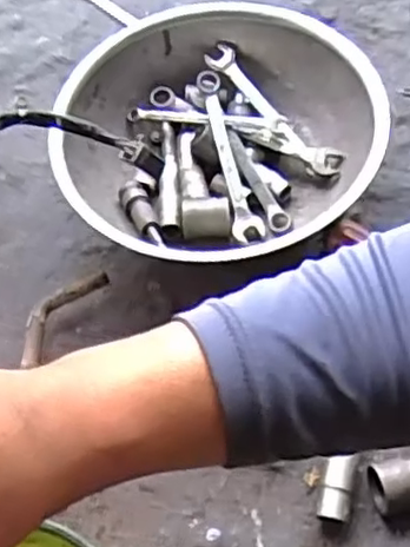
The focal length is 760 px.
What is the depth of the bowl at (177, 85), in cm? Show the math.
Endpoints: (49, 130), (391, 128)
True size ≈ 28.8 cm
Apparent size = sqrt((391 - 49)^2 + (130 - 128)^2) = 342 px
Distance = focal length * true size / apparent size = 760 * 28.8 / 342 = 64.0 cm
